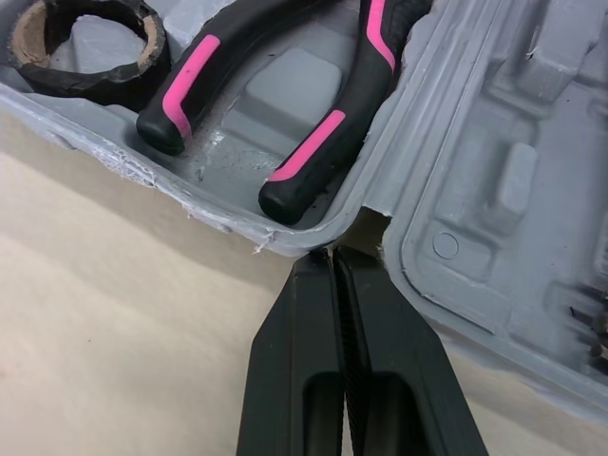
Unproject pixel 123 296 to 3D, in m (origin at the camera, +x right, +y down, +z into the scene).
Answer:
(-0.050, 0.019, 0.104)

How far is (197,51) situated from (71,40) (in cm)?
4.3

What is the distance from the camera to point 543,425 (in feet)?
0.308

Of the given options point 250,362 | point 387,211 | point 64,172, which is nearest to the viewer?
point 250,362

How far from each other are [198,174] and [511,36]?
0.109m

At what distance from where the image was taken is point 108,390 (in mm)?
95

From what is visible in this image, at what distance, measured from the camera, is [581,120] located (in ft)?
0.402

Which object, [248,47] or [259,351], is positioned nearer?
[259,351]

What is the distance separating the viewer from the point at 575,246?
105 mm

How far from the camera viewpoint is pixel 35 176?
111mm

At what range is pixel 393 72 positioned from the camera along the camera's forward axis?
0.364 ft

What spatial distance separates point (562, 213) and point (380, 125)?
0.062 meters

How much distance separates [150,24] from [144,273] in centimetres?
7.3

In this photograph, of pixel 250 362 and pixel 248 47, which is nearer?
pixel 250 362

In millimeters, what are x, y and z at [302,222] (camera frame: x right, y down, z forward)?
(0, -1, 98)

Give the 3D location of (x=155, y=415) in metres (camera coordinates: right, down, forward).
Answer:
(-0.038, 0.047, 0.094)

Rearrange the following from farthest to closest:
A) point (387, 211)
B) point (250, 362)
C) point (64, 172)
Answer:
point (64, 172)
point (387, 211)
point (250, 362)

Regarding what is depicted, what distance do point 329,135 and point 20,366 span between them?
9.9 centimetres

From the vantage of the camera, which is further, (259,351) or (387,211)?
(387,211)

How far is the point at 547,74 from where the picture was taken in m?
0.116

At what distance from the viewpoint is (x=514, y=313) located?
0.315 feet

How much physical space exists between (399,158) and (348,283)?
3.8 centimetres

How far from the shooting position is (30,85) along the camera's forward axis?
0.101m
